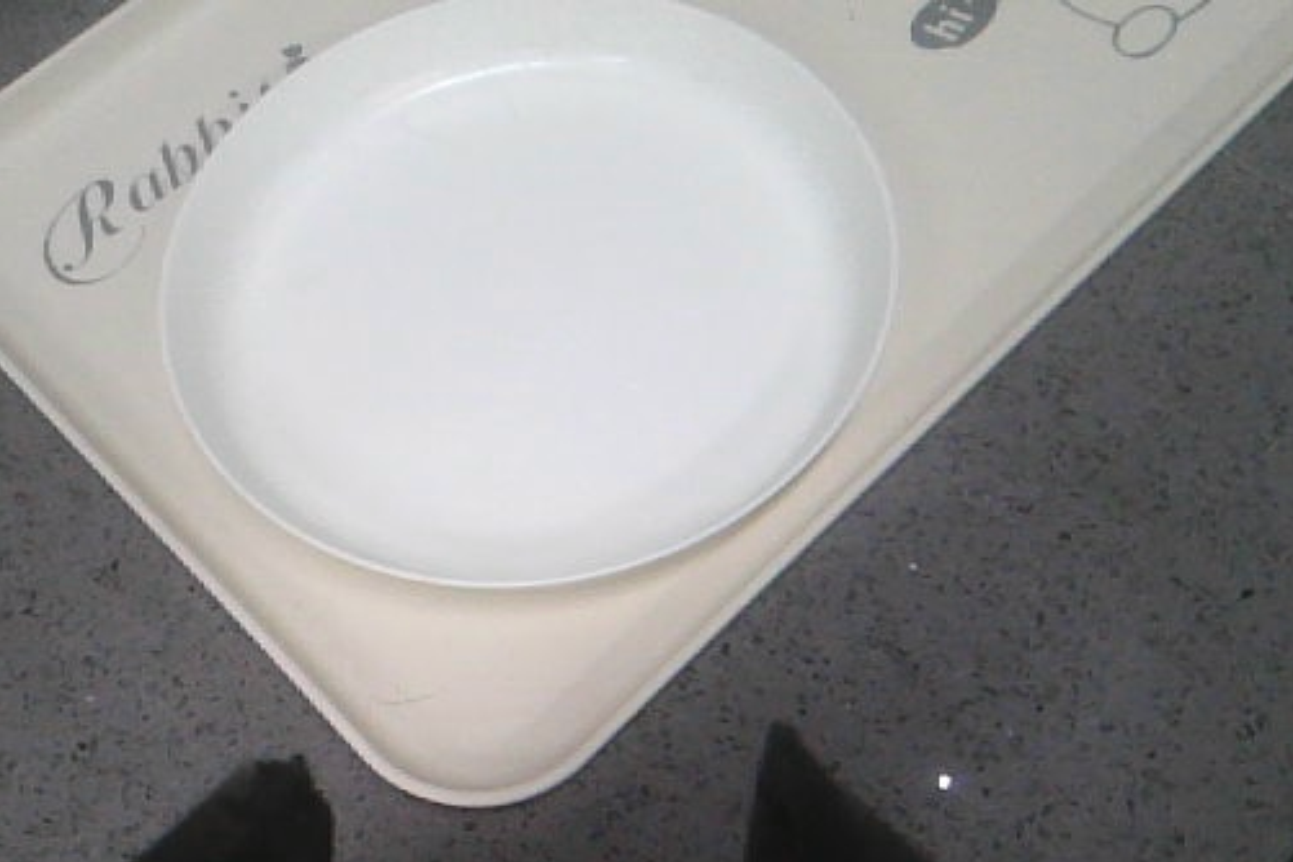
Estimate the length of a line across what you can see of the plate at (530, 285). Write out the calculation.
Real span: about 18.5 cm
Opposite edges: (161, 294), (894, 294)
Apparent span = 894 - 161 = 733 px
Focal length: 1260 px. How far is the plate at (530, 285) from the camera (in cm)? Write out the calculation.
Distance from the camera = focal length * real span / apparent span = 1260 * 18.5 / 733 = 31.8 cm
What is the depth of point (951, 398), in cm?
30.6
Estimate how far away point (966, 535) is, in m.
0.296
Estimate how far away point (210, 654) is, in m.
0.303
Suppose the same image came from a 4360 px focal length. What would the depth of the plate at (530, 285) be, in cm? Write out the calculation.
Distance from the camera = focal length * real span / apparent span = 4360 * 18.5 / 733 = 110.0 cm
